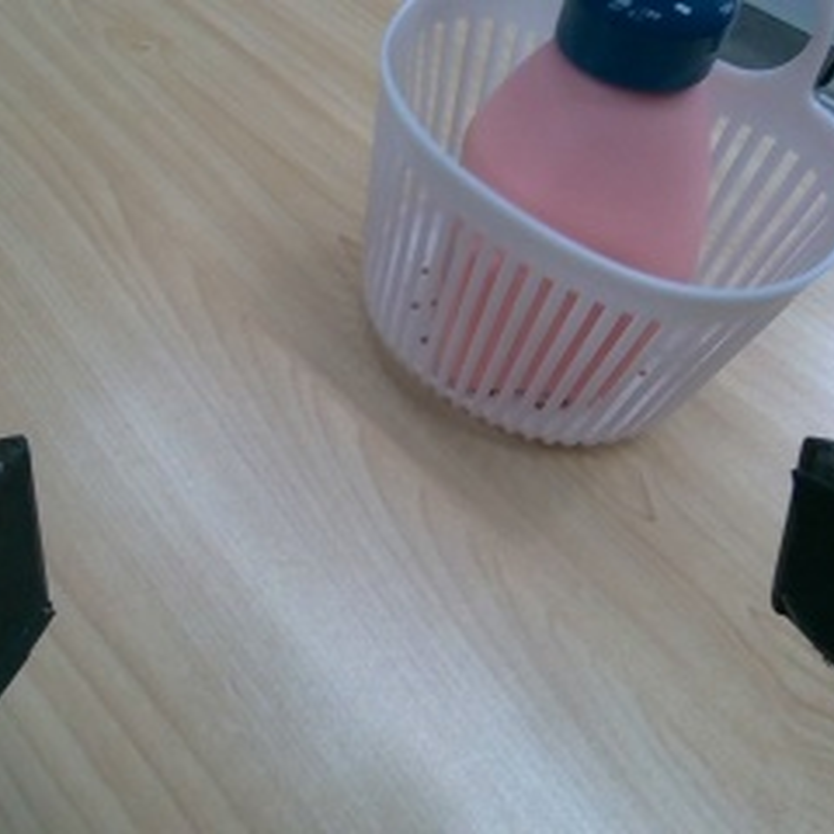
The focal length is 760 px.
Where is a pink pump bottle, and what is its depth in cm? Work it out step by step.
Position in the image: (589, 130)
Opposite edges: (482, 110), (706, 140)
Apparent size = √((706 − 482)² + (140 − 110)²) = 226 px
Real size ≈ 5.6 cm
Depth = focal length × real size / apparent size = 760 × 5.6 / 226 = 18.8 cm
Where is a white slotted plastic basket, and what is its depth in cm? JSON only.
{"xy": [564, 342], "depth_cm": 20.2}
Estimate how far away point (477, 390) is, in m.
0.24
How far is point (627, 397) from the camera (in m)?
0.22
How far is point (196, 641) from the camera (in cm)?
21.5
